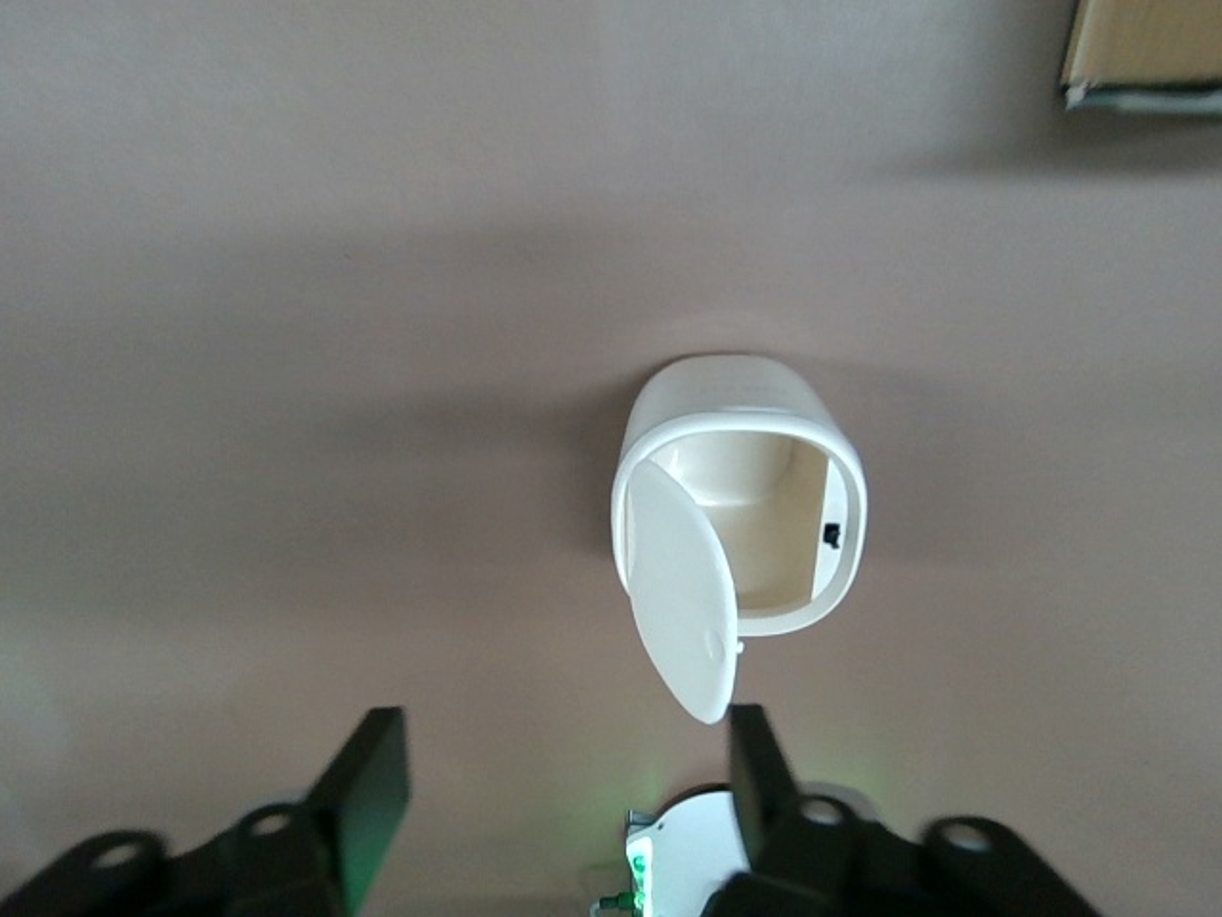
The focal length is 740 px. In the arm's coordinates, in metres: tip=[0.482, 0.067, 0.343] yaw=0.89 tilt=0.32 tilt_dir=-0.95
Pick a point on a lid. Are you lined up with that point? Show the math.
Lid: pixel (684, 597)
Spot straight below the gripper: (652, 308)
Gap right in the picture ~ 0.024 m
Gap up in the picture ~ -0.094 m
Picture right, in the arm's axes = (cos(yaw), sin(yaw)) = (cos(0.89), sin(0.89)) = (0.629, 0.777)
Picture up, in the arm's axes = (-sin(yaw), cos(yaw)) = (-0.777, 0.629)
Move = gap right * picture right + gap up * picture up = 0.024 * (0.629, 0.777) + (-0.094) * (-0.777, 0.629) = (0.088, -0.040) m
Goal = tip + move = (0.482, 0.067) + (0.088, -0.040) = (0.570, 0.027) m
Distance to move = sqrt(0.088**2 + (-0.040)**2) = 0.097 m
Lined up (within 0.02 m)? 0.097 >= 0.02, so no
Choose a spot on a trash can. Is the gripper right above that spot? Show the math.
Trash can: pixel (747, 411)
Spot straight below the gripper: (652, 308)
Gap right in the picture ~ 0.053 m
Gap up in the picture ~ -0.024 m
Picture right, in the arm's axes = (cos(yaw), sin(yaw)) = (cos(0.89), sin(0.89)) = (0.629, 0.777)
Picture up, in the arm's axes = (-sin(yaw), cos(yaw)) = (-0.777, 0.629)
Move = gap right * picture right + gap up * picture up = 0.053 * (0.629, 0.777) + (-0.024) * (-0.777, 0.629) = (0.052, 0.026) m
Goal = tip + move = (0.482, 0.067) + (0.052, 0.026) = (0.534, 0.093) m
Distance to move = sqrt(0.052**2 + 0.026**2) = 0.058 m
Lined up (within 0.02 m)? 0.058 >= 0.02, so no
